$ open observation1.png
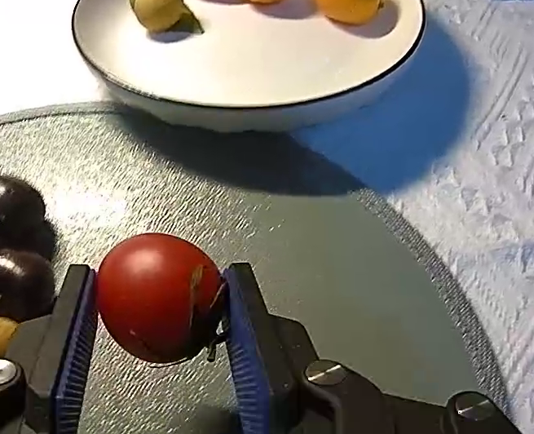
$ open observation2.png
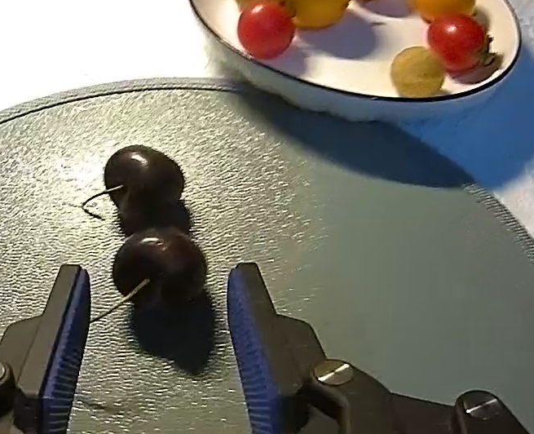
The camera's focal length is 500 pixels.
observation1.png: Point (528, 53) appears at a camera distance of 25.0 cm.
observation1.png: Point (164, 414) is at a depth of 14.0 cm.
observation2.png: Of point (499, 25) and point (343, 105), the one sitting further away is point (499, 25).
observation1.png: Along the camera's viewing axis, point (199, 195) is 19.0 cm out.
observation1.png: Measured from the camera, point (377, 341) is 15.6 cm away.
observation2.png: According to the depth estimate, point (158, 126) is 20.6 cm from the camera.
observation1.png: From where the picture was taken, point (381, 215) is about 18.5 cm away.
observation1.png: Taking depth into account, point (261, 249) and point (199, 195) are 3.4 cm apart.
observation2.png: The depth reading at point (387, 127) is 21.6 cm.
